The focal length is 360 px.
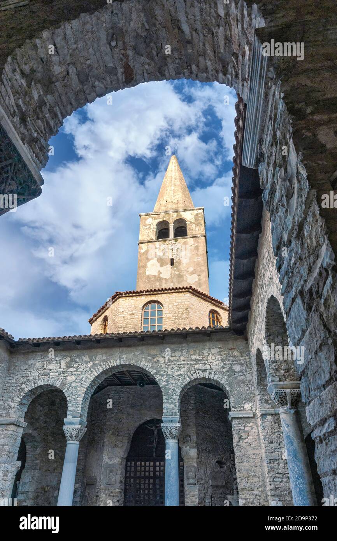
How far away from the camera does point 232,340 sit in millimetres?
10758

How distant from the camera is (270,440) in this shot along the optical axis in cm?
847

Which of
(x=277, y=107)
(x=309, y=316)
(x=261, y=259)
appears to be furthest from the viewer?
(x=261, y=259)

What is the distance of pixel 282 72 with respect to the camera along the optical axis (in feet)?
8.48

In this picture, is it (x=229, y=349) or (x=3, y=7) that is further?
(x=229, y=349)

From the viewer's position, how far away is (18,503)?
11.1 m

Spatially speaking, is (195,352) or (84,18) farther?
(195,352)

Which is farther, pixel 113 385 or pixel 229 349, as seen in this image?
pixel 113 385

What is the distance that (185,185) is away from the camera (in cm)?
2403

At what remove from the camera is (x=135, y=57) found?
4344 millimetres

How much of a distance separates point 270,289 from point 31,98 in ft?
15.7

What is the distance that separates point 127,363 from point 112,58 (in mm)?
8300

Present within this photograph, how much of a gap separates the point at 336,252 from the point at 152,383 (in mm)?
11693

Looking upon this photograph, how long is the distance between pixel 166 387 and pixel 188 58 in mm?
8238

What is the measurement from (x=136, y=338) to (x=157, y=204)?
12.5 m

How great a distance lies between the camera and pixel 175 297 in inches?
604

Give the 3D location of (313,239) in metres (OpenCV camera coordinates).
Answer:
(0.87, -0.19, 2.17)

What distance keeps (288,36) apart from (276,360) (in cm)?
616

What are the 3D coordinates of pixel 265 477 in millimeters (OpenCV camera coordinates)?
(2276, 4869, 8484)

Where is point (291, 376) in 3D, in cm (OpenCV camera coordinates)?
(252, 216, 737)

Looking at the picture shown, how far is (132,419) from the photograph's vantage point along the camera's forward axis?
1252cm

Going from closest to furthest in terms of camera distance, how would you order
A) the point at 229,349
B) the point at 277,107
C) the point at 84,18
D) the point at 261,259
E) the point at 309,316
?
the point at 309,316 < the point at 277,107 < the point at 84,18 < the point at 261,259 < the point at 229,349

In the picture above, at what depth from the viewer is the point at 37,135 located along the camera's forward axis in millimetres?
4273
